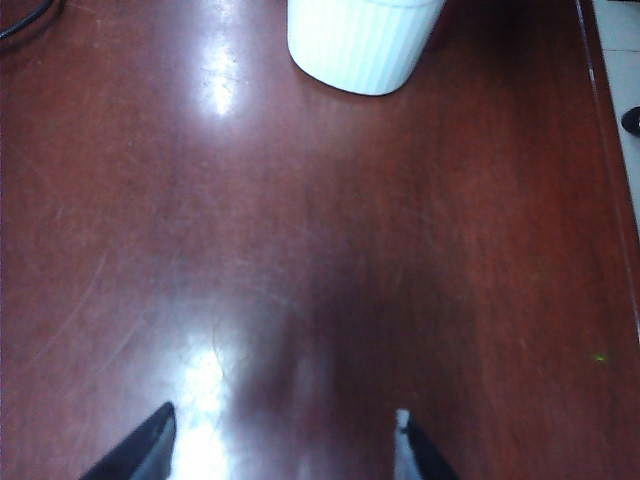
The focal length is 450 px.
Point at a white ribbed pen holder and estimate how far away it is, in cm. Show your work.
Location: (358, 45)
Edges: (289, 47), (423, 47)
Apparent size = 423 - 289 = 134 px
True size ~ 8.1 cm
Depth = focal length * true size / apparent size = 450 * 8.1 / 134 = 27.2 cm
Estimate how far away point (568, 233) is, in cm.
28.5
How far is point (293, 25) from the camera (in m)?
0.265
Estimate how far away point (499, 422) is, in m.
0.255
